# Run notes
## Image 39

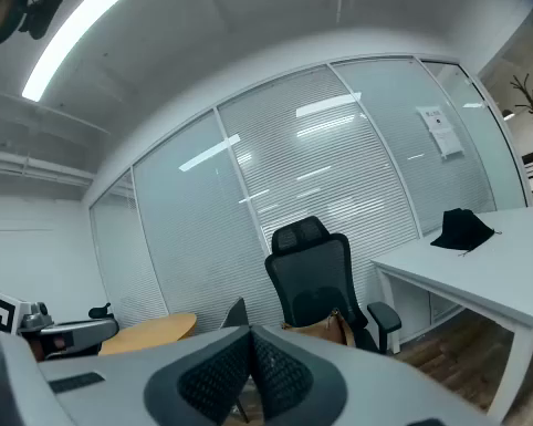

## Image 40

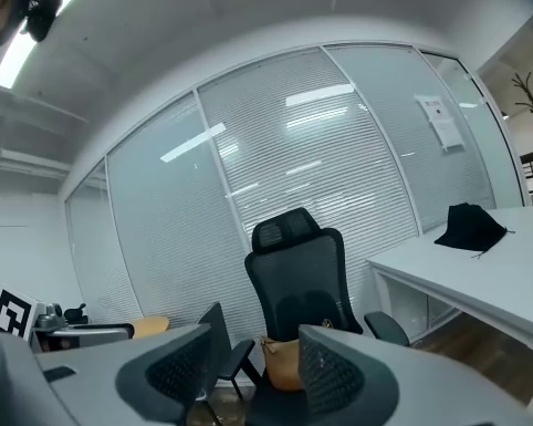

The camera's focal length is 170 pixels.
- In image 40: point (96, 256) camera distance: 114 centimetres
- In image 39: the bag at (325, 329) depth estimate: 61 centimetres
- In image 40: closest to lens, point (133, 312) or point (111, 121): point (133, 312)
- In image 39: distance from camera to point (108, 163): 158 centimetres
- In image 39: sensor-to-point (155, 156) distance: 145 centimetres
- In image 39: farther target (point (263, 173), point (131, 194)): point (131, 194)
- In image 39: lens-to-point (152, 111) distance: 153 centimetres
